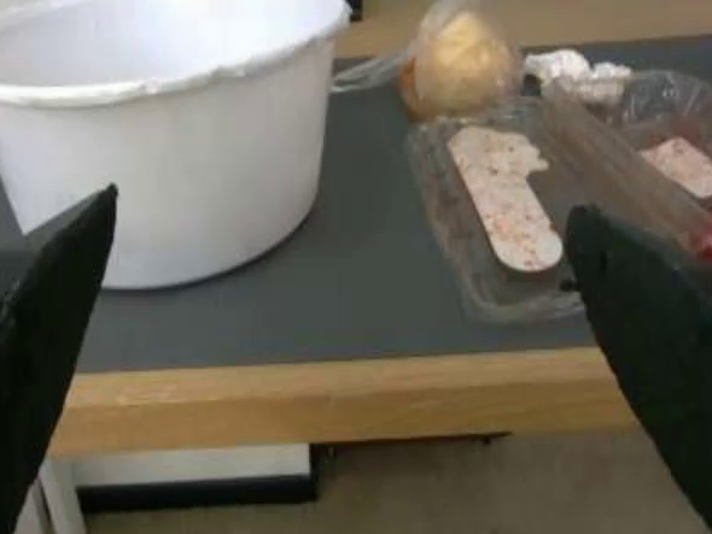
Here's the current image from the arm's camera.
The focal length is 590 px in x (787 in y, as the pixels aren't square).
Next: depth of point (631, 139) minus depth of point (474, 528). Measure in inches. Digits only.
-30.6

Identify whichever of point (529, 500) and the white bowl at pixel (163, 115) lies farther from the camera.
point (529, 500)

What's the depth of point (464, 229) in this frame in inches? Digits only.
13.4

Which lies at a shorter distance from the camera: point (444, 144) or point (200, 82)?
point (200, 82)

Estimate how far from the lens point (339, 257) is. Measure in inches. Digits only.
13.0

